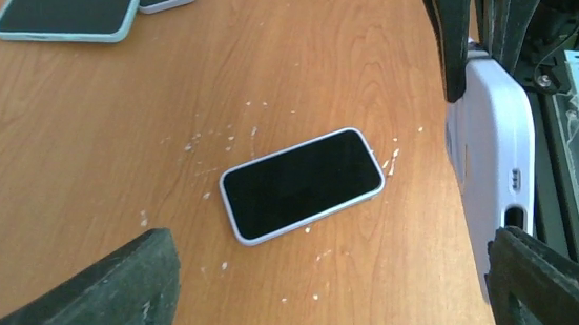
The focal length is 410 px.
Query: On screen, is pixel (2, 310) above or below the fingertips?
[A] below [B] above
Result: A
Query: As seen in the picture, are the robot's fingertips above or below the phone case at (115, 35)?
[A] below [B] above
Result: A
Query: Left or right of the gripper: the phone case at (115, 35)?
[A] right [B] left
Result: B
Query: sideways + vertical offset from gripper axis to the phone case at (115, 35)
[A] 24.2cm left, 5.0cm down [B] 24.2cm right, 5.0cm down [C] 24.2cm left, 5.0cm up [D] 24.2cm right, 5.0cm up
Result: A
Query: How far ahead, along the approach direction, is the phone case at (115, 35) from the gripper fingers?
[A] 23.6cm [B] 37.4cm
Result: B
